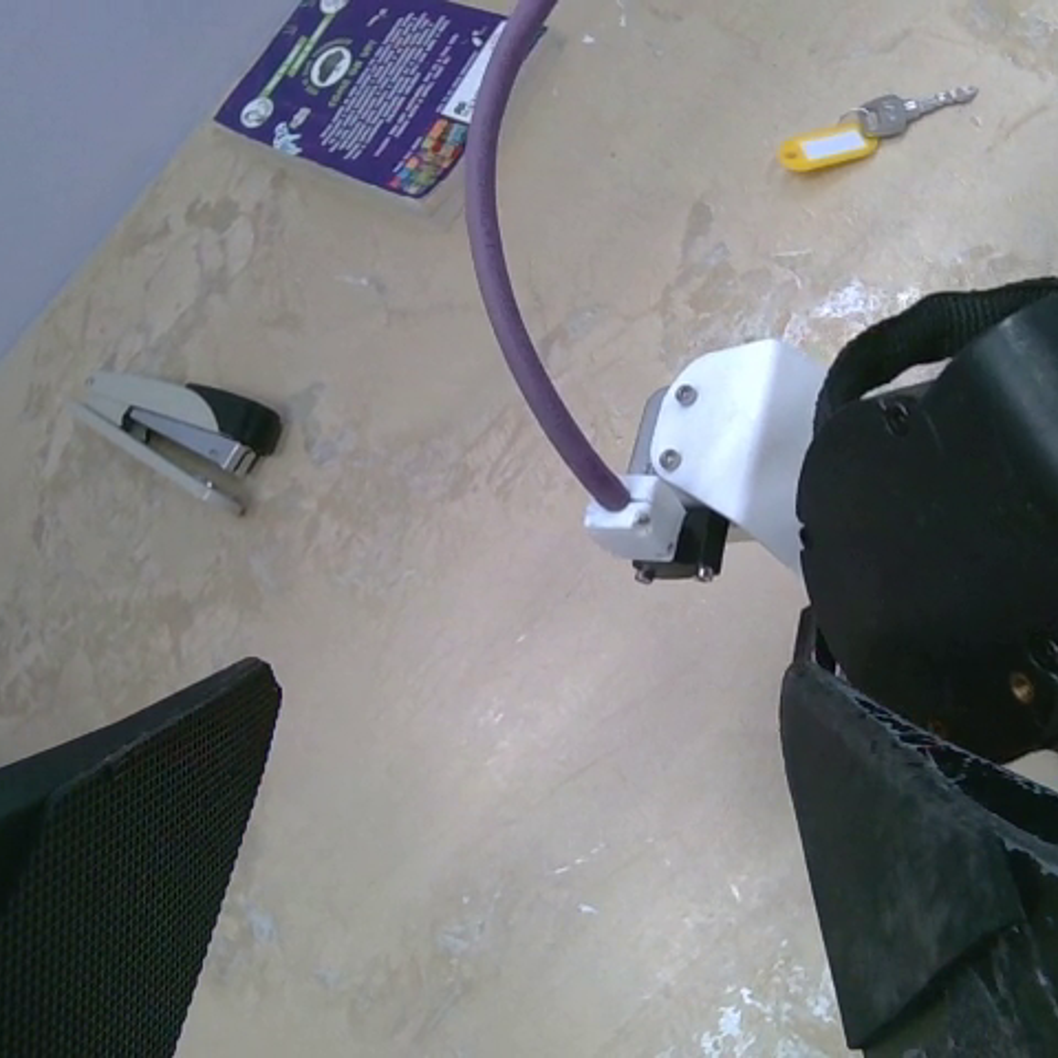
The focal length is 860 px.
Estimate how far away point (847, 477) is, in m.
0.128
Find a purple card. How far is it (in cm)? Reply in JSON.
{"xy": [366, 87], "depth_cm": 52.2}
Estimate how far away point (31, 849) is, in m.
0.079
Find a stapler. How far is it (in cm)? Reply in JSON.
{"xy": [214, 430], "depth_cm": 48.3}
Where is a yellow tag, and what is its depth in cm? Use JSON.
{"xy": [821, 148], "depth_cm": 41.4}
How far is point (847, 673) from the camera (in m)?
0.144
